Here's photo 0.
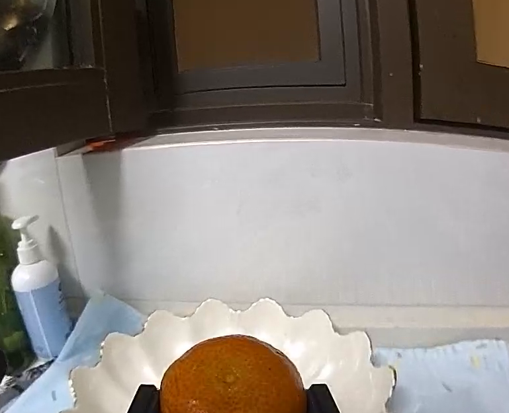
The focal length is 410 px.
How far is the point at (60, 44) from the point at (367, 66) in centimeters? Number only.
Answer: 36.9
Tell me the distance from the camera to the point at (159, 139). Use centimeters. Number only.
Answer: 45.5
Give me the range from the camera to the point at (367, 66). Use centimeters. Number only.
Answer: 49.9
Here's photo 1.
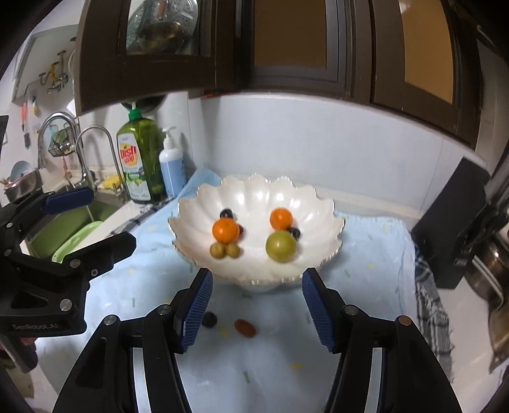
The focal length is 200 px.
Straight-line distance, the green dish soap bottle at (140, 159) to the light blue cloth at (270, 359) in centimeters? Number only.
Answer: 46.9
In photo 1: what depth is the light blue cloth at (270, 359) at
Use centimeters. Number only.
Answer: 18.5
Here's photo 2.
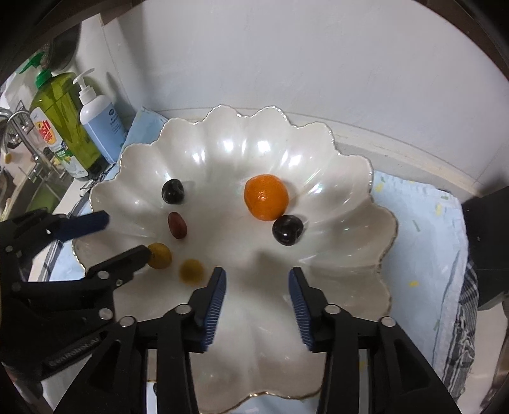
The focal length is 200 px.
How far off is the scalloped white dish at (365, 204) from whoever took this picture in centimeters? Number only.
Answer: 14.8
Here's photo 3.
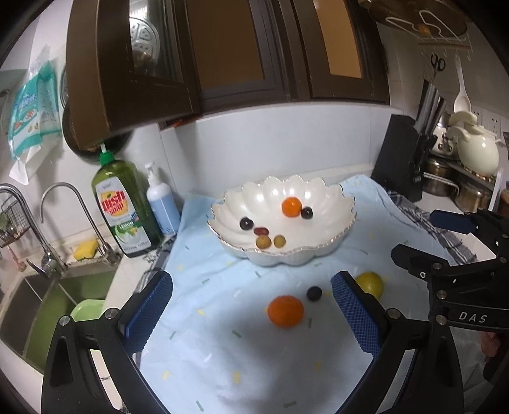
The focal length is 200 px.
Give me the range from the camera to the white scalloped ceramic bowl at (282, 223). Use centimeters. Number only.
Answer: 42.6
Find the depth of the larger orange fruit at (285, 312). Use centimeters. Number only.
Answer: 21.7
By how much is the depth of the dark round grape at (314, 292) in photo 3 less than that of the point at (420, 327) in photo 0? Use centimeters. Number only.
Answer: 17.7
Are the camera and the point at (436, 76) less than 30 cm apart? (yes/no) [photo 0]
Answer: No.
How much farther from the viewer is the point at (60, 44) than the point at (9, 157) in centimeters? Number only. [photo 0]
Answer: 9.6
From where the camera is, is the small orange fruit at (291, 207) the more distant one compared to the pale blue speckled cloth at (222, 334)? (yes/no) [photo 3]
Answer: Yes.
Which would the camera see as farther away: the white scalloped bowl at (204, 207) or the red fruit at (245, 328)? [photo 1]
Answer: white scalloped bowl
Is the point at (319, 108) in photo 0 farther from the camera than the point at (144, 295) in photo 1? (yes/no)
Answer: Yes.
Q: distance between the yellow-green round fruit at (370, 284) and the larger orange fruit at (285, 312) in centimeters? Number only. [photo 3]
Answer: 11.8
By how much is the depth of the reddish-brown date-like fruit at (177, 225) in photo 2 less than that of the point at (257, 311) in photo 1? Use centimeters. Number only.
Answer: 5.5
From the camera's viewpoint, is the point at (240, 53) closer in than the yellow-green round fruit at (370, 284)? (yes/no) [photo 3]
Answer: No.
